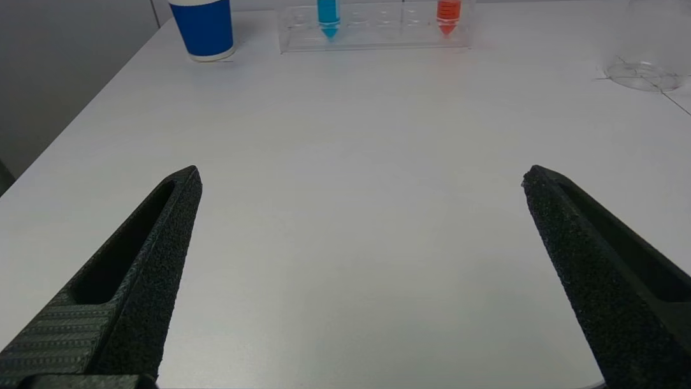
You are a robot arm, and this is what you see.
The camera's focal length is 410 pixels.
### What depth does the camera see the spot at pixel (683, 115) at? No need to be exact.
15in.

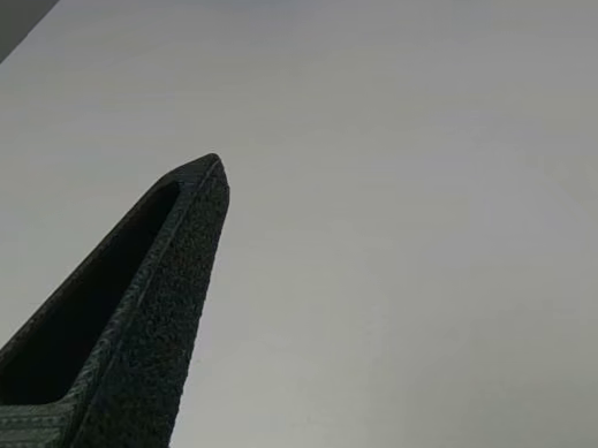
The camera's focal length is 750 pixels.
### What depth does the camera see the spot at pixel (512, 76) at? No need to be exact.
15in.

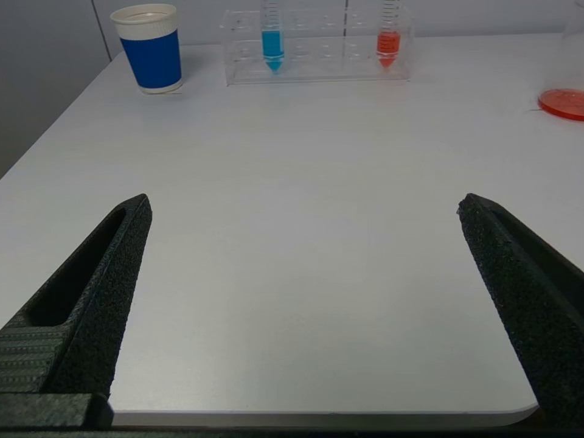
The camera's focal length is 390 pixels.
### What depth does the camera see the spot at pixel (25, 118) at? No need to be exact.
29in.

